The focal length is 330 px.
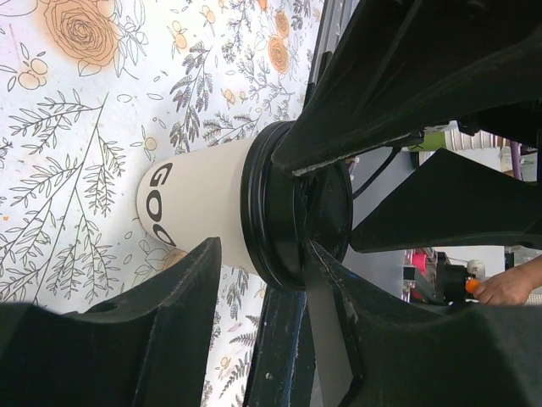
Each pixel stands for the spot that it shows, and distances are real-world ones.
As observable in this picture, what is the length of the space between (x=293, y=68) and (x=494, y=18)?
1.055 feet

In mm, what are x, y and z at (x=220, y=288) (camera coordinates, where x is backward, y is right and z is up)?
(-282, -37, -70)

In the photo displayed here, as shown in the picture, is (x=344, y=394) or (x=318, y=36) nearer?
(x=344, y=394)

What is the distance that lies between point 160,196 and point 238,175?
0.07 meters

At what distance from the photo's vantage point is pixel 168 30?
9.76 inches

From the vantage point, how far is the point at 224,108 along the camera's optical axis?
0.967 feet

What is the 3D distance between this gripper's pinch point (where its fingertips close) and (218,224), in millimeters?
25

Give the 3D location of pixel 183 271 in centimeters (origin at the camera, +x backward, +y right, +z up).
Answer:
(-10.2, -2.5, -2.0)

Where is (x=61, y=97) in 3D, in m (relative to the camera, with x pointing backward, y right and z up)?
(-0.186, -0.115, 0.062)

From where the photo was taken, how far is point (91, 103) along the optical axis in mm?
200

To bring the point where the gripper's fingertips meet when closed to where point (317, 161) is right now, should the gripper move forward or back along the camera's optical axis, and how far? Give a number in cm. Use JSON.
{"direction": "back", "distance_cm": 2.6}

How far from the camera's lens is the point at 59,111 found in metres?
0.18

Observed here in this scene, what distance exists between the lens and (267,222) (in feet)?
0.47

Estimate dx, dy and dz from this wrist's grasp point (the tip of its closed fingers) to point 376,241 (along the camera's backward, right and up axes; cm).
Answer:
(-2.9, 6.2, -0.1)

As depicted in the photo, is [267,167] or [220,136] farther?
[220,136]

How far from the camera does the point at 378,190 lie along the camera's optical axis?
0.64 metres

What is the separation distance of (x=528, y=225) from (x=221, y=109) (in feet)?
0.76

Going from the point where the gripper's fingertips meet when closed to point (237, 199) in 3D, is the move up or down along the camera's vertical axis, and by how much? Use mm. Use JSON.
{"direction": "up", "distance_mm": 21}

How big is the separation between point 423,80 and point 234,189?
8.6cm

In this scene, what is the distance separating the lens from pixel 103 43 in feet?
0.68

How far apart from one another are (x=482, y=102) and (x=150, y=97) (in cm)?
20.6

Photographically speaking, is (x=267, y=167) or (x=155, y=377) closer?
(x=155, y=377)

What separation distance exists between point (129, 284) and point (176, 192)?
0.08m

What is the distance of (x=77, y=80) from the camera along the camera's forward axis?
194 millimetres

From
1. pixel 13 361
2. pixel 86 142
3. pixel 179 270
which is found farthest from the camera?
pixel 86 142

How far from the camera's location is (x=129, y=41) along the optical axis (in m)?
0.22

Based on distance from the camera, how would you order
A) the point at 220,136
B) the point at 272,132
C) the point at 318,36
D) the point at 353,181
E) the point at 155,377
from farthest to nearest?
the point at 353,181
the point at 318,36
the point at 220,136
the point at 272,132
the point at 155,377
